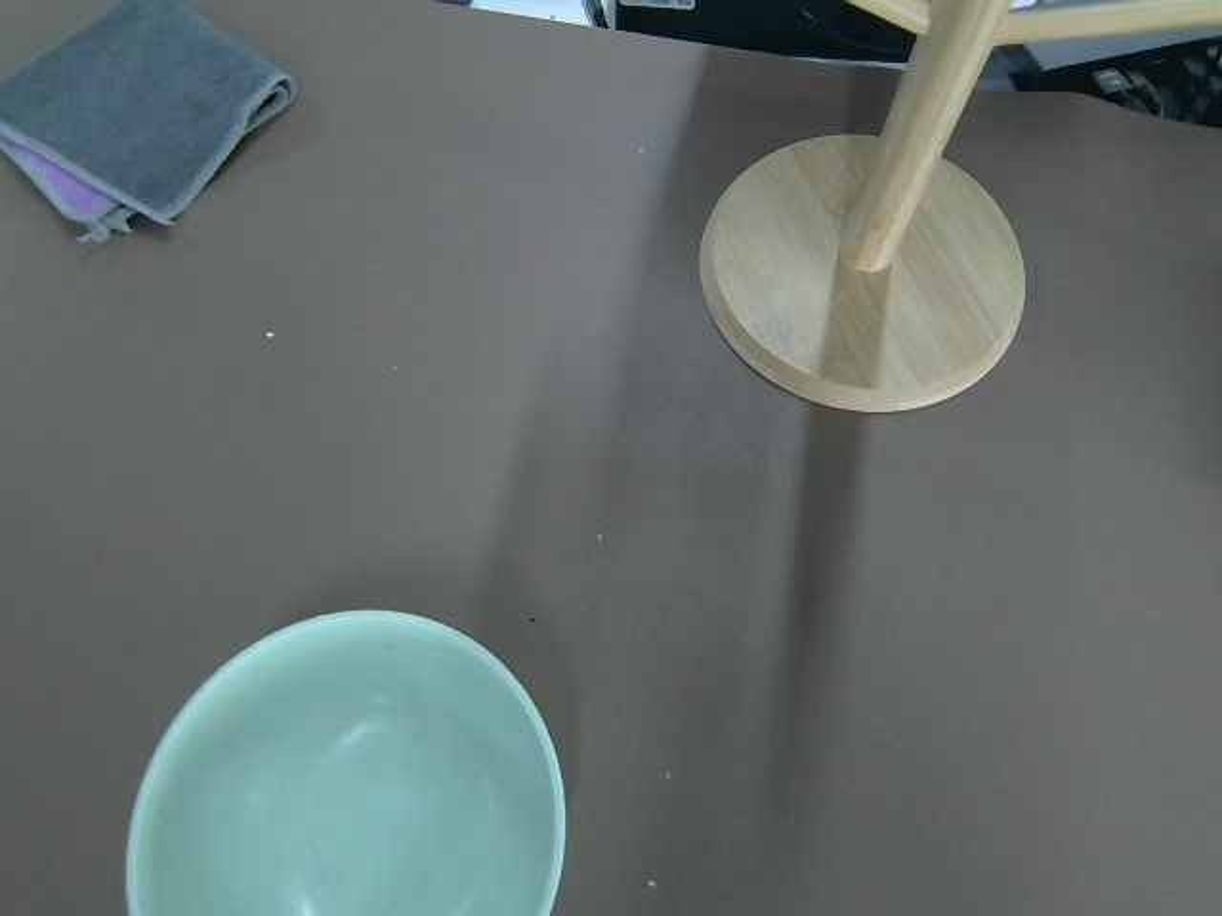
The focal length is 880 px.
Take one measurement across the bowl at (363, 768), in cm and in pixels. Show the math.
Physical size: about 12.9 cm
Edge pixels: (149, 763), (556, 763)
Apparent size = 556 - 149 = 407 px
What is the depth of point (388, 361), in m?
0.403
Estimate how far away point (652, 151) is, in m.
0.452
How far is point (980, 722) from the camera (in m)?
0.338
